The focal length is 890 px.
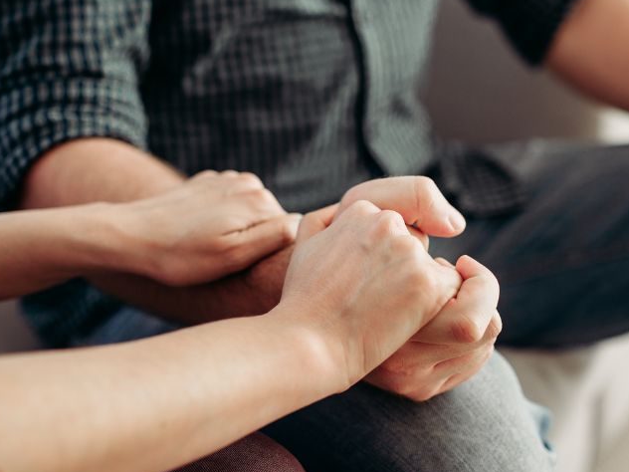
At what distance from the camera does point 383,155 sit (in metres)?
0.92

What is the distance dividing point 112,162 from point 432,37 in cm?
65

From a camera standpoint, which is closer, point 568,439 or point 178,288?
point 178,288

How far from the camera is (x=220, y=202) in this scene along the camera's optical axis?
0.61 m

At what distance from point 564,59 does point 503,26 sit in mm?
86

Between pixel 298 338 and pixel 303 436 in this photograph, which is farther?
pixel 303 436

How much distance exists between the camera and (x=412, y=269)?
19.4 inches

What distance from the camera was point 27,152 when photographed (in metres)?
0.71

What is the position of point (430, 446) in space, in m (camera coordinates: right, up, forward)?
(0.08, -0.14, 0.57)

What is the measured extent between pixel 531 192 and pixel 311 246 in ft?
1.41

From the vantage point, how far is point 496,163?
95cm

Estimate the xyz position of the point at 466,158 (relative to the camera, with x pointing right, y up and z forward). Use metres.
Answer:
(0.17, 0.09, 1.00)

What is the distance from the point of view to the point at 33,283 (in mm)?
637

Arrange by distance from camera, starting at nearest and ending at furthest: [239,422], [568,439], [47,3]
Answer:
1. [239,422]
2. [47,3]
3. [568,439]

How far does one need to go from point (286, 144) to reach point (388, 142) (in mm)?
131

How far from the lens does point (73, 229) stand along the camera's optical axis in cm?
61

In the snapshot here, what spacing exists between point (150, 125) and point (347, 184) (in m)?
0.21

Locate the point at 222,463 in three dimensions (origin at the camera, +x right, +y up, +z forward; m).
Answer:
(-0.05, -0.14, 0.53)

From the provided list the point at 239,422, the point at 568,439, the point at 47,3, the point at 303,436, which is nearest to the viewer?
the point at 239,422

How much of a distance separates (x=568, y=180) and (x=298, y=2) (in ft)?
1.06

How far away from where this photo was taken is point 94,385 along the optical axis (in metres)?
0.40

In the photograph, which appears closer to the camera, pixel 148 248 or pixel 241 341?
pixel 241 341

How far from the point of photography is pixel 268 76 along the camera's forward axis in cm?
83
